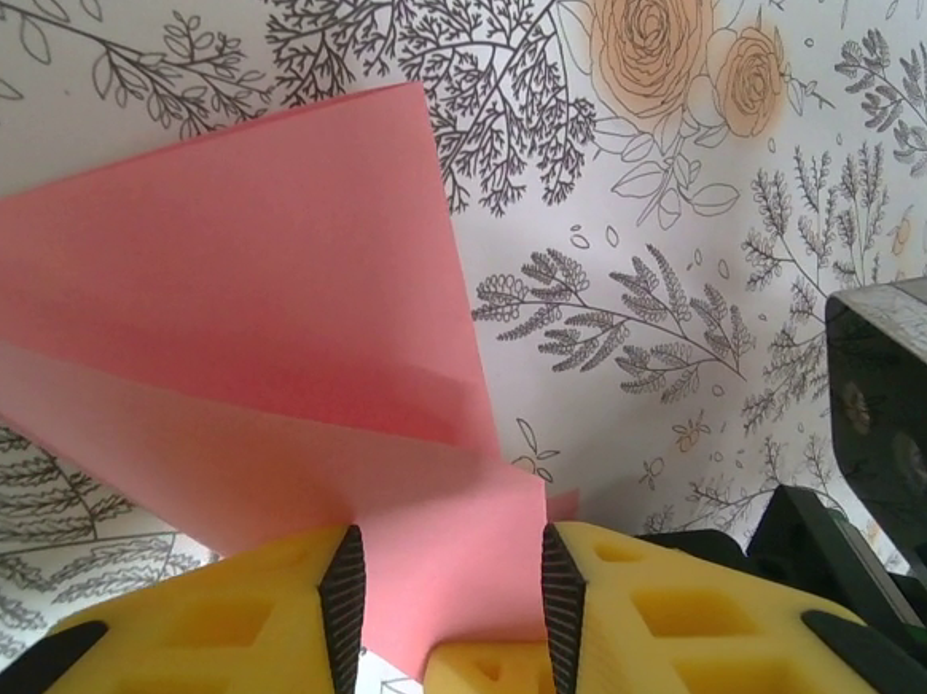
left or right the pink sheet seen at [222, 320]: Left.
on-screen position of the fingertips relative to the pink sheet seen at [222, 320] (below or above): Below.
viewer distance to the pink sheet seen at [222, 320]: 9.2 cm.
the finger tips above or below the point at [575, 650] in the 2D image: Above.
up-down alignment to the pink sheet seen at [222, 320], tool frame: Up: 3.2 cm.
